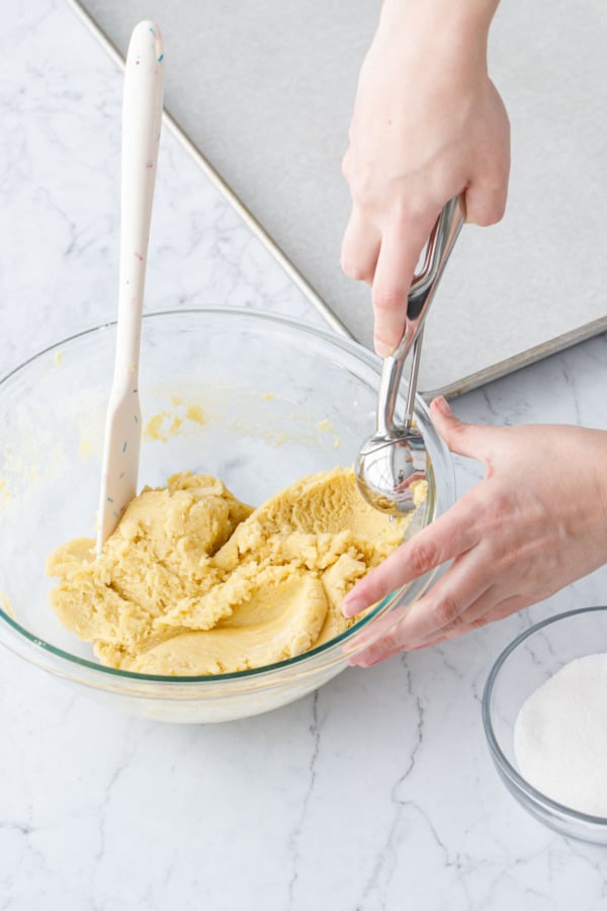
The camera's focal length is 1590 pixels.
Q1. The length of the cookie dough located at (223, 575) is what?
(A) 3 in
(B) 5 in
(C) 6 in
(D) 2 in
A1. C

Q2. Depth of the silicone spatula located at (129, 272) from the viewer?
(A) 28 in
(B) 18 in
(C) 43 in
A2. A

